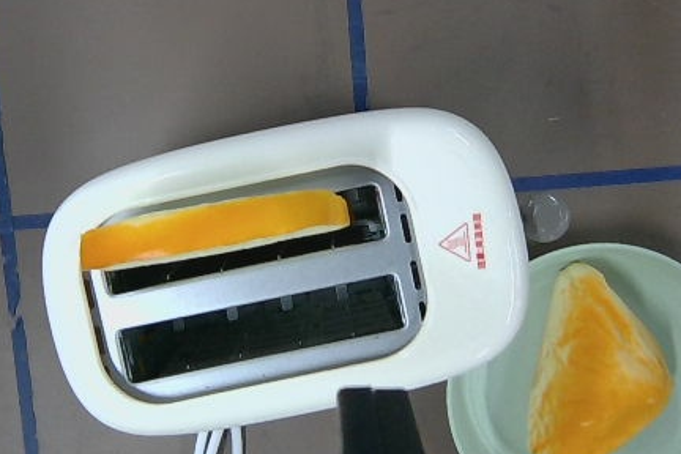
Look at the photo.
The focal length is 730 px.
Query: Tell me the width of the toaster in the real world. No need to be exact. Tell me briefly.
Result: 13cm, roughly.
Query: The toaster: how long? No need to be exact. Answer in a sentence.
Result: My estimate is 22cm.
